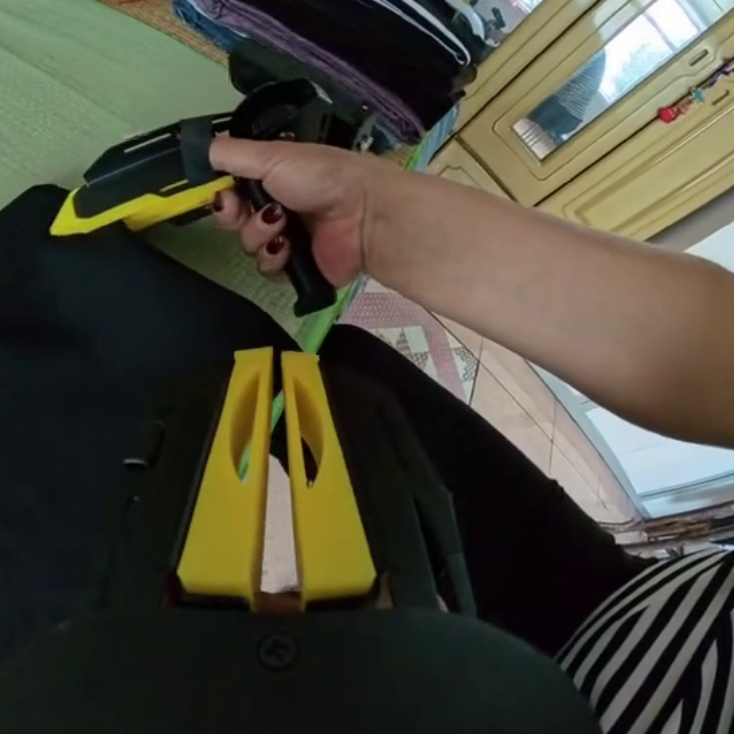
how far away is the point at 495,403 from the camera in this shot
(in millimeters)
About 1701 mm.
I'm trying to figure out how much farther back the point at 446,73 is than the point at 163,496. Any idea in millimeters?
About 369 mm.
Guess how far the point at 543,518 is from the lens. (in millimeters)
About 300 mm.
Checking: how far is the point at 383,57 from my camera right now in millimeters?
About 444 mm.
How far is it from the point at 543,518 over to the point at 163,496 in millimeters?
About 321 mm.
Who's closer to the camera, the point at 159,49 or the point at 47,675?
The point at 47,675.
What is the direct line distance between the point at 159,49 and the point at 495,403 in millimeters?
About 1701 mm.
